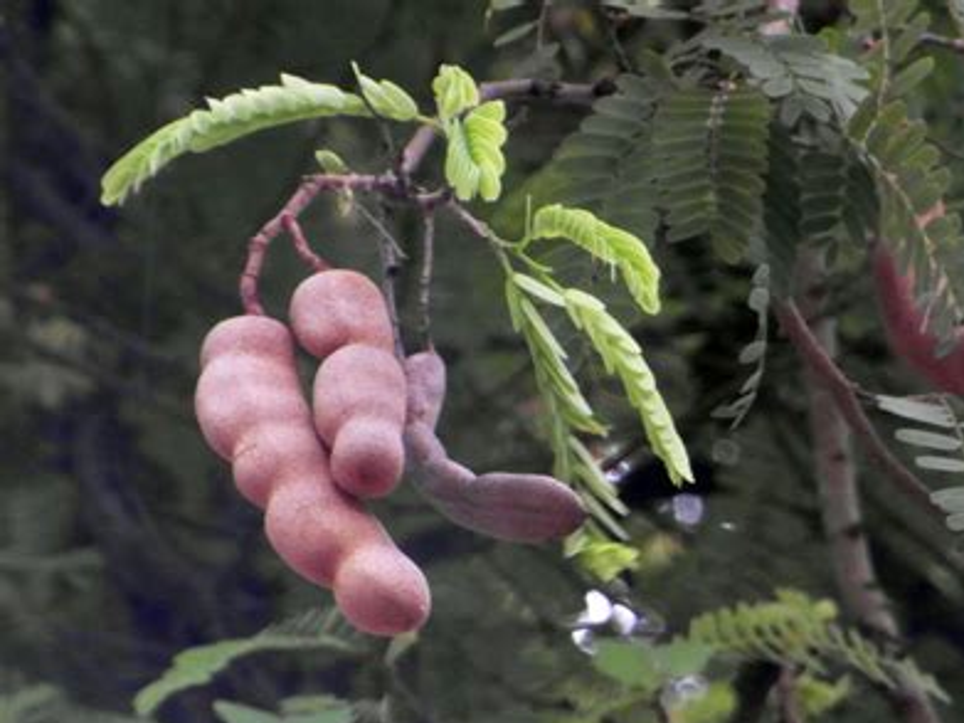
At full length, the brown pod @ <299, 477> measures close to 4.0 inches.
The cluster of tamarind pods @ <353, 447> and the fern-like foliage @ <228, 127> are 5.3 inches apart.
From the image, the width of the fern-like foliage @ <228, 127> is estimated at 0.5 inches.
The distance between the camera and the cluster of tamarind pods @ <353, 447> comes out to 36.3 inches.
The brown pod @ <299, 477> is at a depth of 36.7 inches.
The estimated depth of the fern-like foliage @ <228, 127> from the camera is 39.3 inches.
